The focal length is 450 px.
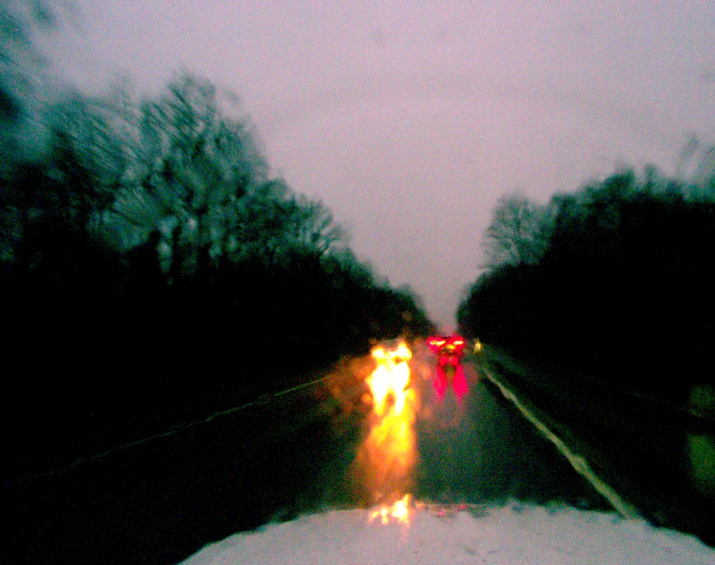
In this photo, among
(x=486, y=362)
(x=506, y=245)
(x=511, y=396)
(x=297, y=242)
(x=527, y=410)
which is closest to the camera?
(x=527, y=410)

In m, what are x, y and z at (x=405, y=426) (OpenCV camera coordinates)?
(0.77, 2.39, 7.45)

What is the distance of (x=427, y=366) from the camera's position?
2483 cm

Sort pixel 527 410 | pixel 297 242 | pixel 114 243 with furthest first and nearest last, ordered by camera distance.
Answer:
pixel 297 242 → pixel 114 243 → pixel 527 410

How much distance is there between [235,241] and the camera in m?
32.5

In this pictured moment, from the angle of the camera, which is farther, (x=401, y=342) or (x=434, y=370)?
(x=401, y=342)

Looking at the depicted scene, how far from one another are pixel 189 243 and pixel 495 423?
2402 centimetres

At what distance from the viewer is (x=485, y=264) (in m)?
47.4

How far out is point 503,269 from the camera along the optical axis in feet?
155

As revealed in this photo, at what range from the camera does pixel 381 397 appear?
11435 millimetres

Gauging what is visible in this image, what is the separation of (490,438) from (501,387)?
21.4ft

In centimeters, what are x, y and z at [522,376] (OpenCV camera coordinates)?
(605, 338, 1584)

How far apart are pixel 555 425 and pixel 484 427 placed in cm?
137

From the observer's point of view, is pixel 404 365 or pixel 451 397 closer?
pixel 451 397

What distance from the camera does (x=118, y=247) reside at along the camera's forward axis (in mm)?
15688

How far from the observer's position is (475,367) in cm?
2428

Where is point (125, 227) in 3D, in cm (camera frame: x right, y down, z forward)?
(-662, -150, 1506)

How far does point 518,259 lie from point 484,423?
1647 inches

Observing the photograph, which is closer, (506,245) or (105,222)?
(105,222)

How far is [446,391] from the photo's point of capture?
24418mm

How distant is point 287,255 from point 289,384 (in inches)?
436

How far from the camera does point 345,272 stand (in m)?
46.4

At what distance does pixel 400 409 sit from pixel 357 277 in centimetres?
3807
